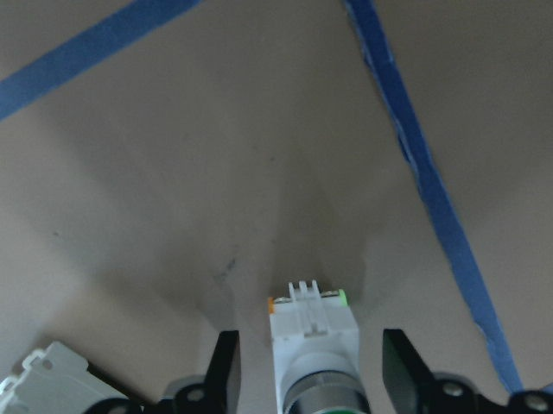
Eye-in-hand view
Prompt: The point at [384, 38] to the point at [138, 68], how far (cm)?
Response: approx. 8.4cm

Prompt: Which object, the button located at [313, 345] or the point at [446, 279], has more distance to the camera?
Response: the point at [446, 279]

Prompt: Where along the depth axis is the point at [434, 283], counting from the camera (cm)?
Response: approx. 17.5cm

